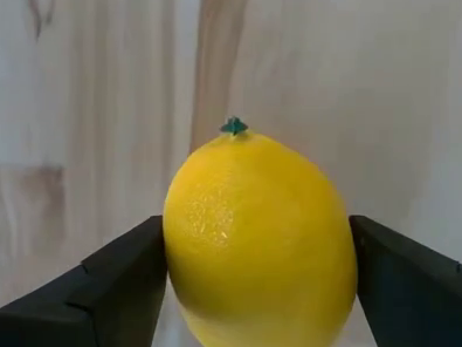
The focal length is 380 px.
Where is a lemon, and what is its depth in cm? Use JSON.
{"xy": [260, 249], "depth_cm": 8.2}
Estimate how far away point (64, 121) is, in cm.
12.6
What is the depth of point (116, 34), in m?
0.12
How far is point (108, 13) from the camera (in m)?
0.12
